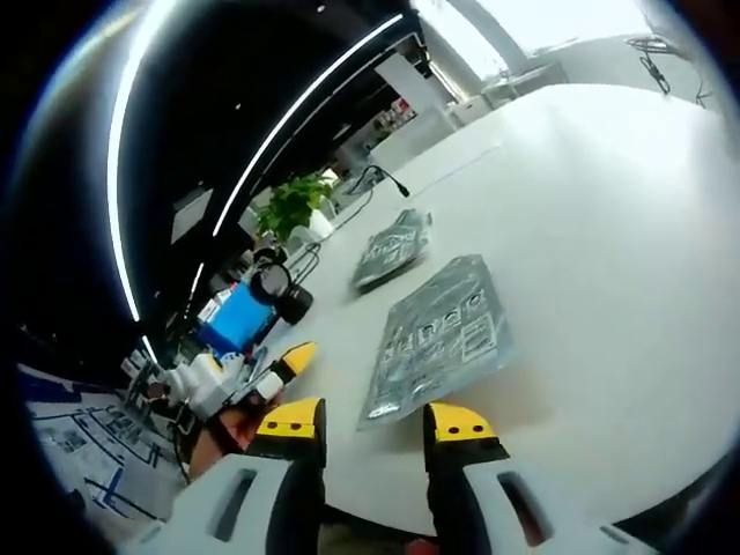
(1) Need to know if the surface at 365,133 is further from the camera than the surface at 483,449.
Solution: yes
(2) Please compute the straight-line distance between the surface at 554,426 and the surface at 365,133. Round it. Tell me briefly.
Solution: Looks like 565 cm.
(3) Please estimate how far the surface at 258,288 lies from the surface at 483,449. Round it. Tell me briefly.
Solution: Just about 48 cm.
(4) Camera-to-surface at 554,426 range? Round it. Tell me briefly.
Solution: 9 cm.
(5) Which of the surface at 360,84 or the surface at 258,288 is the shorter distance from the camera? Answer in a sentence.
Solution: The surface at 258,288 is closer to the camera.
